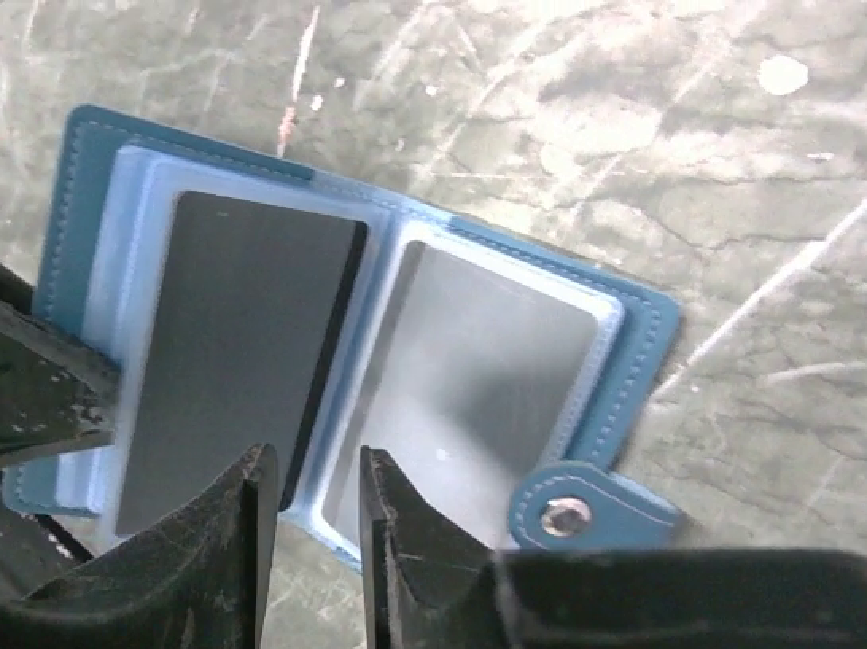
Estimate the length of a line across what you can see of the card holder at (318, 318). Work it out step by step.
True span ≈ 13.5 cm
Edges: (34, 306), (604, 470)
Span in pixels = √((604 - 34)² + (470 - 306)²) = 593 px
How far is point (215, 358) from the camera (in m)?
0.170
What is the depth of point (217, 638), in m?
0.088
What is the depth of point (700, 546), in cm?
14.9
